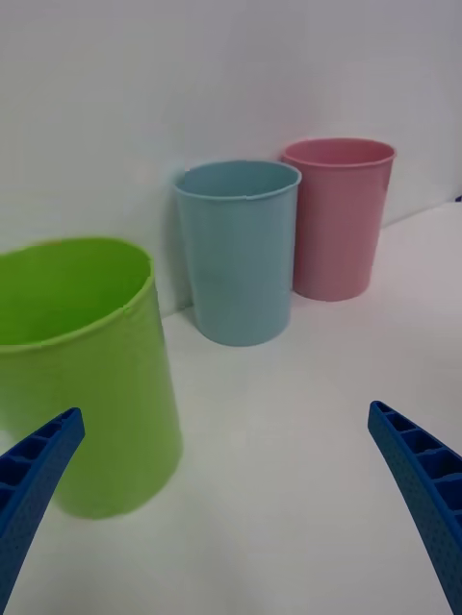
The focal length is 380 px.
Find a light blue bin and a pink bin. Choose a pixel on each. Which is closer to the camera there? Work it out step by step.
Light blue bin: pixel (240, 255), depth ≈ 46.2 cm
Pink bin: pixel (337, 221), depth ≈ 54.2 cm
Compare the depths: 46.2 < 54.2
Closer: light blue bin
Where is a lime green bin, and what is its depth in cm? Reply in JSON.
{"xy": [86, 375], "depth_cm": 25.3}
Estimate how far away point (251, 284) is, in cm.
49.0
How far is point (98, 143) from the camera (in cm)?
45.3
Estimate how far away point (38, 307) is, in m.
0.37
